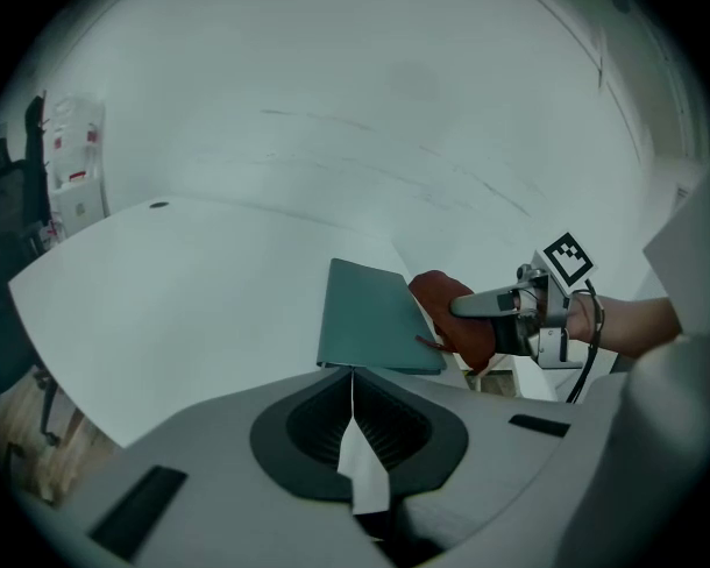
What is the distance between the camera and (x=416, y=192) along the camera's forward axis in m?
0.515

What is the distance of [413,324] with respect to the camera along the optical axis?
256mm

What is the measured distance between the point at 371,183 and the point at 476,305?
470 millimetres

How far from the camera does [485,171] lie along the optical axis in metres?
0.463

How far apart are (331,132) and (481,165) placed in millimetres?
497

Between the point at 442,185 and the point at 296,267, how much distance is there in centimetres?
52.6

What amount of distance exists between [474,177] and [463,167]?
0.055 m

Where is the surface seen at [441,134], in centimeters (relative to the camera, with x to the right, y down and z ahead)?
(26.5, -46.0, 41.2)

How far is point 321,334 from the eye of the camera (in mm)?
202

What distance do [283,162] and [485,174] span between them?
0.671m

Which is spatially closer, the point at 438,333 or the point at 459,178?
the point at 438,333

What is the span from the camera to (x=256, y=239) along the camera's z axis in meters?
0.356

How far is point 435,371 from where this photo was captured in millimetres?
195

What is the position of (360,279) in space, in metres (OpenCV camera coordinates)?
(0.010, -0.007, 0.317)

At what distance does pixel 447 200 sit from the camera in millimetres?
526

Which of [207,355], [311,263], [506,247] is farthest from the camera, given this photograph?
[506,247]

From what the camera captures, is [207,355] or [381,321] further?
[381,321]

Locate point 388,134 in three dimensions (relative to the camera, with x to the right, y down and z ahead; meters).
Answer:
(0.098, -0.440, 0.422)

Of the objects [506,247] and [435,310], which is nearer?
[435,310]

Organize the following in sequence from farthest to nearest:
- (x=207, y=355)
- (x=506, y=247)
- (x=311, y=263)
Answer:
(x=506, y=247)
(x=311, y=263)
(x=207, y=355)

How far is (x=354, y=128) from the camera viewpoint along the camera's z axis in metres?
0.413

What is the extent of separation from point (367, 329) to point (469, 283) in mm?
698

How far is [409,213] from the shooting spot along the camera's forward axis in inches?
21.75
